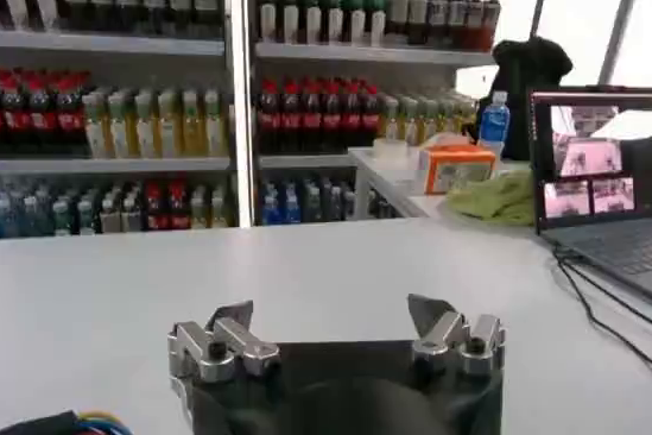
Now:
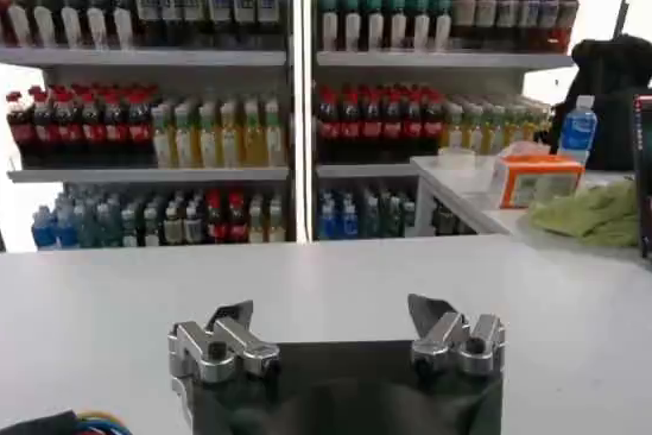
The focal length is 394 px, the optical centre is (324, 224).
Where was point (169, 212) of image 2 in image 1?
[105, 204]
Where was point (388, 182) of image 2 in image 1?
[328, 172]
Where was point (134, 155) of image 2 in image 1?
[65, 144]
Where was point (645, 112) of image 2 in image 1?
[539, 106]
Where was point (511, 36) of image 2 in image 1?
[441, 34]
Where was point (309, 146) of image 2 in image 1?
[250, 137]
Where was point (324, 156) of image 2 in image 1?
[265, 146]
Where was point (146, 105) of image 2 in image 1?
[77, 92]
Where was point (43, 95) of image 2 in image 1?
out of view
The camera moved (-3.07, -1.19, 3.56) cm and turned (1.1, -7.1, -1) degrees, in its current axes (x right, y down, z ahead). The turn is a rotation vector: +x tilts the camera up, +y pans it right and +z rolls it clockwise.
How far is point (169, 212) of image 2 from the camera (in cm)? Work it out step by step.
Match in image 1: (105, 204)
Lens distortion: small
Without the rotation = (105, 204) rotated by (-1.1, 7.1, 1) degrees = (166, 209)
Parallax in x = 166 - 169 = -3 px, too small to triangulate
Depth by eye: about 134.6 cm
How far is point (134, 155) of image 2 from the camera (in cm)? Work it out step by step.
Match in image 1: (65, 144)
Lens distortion: small
Without the rotation = (65, 144) rotated by (-1.1, 7.1, 1) degrees = (132, 153)
Parallax in x = 132 - 134 = -2 px, too small to triangulate
Depth by eye: about 129.6 cm
